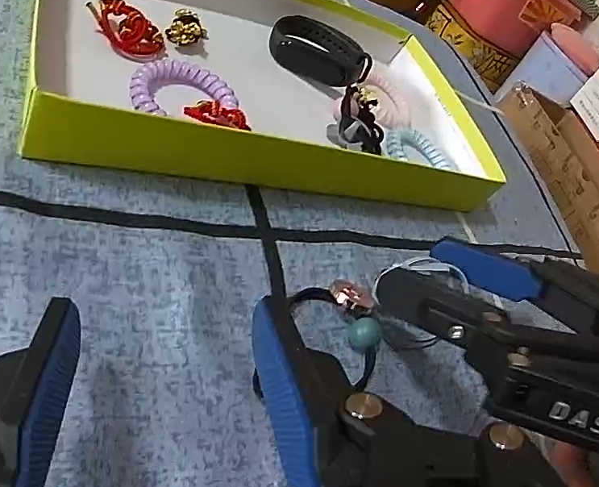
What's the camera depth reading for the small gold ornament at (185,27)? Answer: roughly 23.8 centimetres
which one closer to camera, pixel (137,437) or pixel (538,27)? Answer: pixel (137,437)
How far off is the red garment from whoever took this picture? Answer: I'd need a view that shows the red garment, and this one doesn't.
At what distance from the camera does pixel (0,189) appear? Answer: roughly 14.6 centimetres
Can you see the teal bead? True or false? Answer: true
